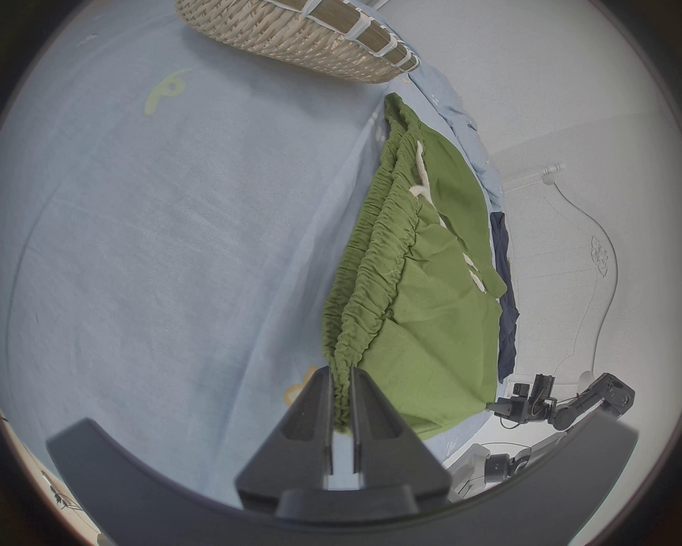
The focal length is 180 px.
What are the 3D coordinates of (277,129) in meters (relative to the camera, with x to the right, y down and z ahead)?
(-0.044, -0.099, 0.104)

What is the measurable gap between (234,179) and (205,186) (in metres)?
0.017

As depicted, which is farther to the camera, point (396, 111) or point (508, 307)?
point (508, 307)

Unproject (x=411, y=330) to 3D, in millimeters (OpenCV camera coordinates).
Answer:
(49, 39, 119)

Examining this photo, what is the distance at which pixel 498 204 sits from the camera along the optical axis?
2.302ft

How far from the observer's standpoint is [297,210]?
0.107 m

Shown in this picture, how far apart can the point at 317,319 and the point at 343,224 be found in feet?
0.217

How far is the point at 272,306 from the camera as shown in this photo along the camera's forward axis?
91 millimetres

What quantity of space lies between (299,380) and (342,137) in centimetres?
18.6

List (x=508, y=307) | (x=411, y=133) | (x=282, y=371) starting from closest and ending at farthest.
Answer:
(x=282, y=371)
(x=411, y=133)
(x=508, y=307)

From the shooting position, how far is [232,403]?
0.070 meters

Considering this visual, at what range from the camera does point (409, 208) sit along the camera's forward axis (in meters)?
0.124

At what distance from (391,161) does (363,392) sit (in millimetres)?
165

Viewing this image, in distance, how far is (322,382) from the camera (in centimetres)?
7.4

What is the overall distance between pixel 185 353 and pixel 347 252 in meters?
0.103

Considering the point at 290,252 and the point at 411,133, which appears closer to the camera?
the point at 290,252

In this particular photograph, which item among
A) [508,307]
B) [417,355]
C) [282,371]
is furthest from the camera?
[508,307]

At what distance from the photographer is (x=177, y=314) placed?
64 mm

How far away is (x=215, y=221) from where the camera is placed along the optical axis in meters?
0.078

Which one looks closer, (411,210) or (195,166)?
(195,166)

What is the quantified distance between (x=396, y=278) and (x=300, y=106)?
15.6cm

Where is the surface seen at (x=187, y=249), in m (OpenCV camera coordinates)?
(-0.071, -0.011, 0.070)

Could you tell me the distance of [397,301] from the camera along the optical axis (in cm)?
11.3
